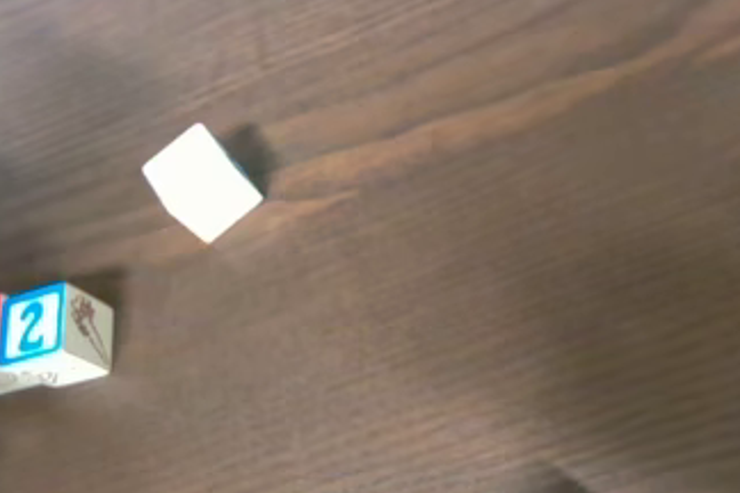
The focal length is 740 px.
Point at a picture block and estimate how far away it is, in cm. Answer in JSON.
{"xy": [53, 318], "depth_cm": 27.9}
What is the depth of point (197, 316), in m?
0.299
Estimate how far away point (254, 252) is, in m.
0.303
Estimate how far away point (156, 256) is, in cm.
31.6
